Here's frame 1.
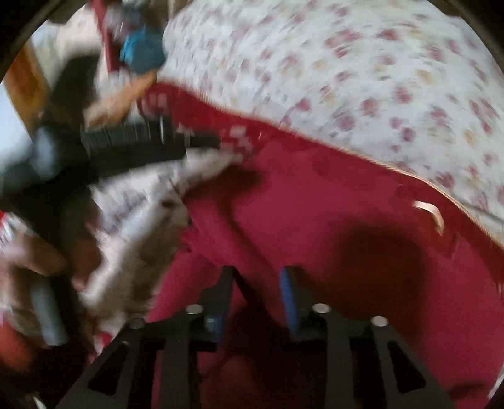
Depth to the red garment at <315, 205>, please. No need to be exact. The camera is 15 cm from the red garment at <315, 205>.
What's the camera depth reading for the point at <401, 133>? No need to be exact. 20 cm.
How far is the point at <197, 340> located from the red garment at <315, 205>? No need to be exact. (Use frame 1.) The distance is about 13 cm.
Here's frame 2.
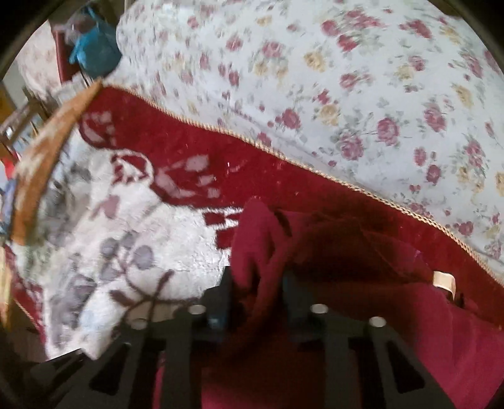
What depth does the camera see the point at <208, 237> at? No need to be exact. 17 cm or so.
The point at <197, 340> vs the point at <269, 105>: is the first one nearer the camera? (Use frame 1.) yes
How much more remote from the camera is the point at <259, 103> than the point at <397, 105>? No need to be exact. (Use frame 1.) Something like 16 cm.
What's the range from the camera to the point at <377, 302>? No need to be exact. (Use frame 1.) Approximately 9 cm.
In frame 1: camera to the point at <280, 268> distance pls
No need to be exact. Around 12 cm.
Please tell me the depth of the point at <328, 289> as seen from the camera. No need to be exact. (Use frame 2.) The depth is 12 cm.
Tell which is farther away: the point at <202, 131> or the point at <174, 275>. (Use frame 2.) The point at <202, 131> is further away.
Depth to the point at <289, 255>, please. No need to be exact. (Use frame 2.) It's about 12 cm away.
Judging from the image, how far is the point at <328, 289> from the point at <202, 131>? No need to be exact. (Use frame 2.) The distance is about 27 cm.
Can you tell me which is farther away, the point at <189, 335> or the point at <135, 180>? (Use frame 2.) My answer is the point at <135, 180>.
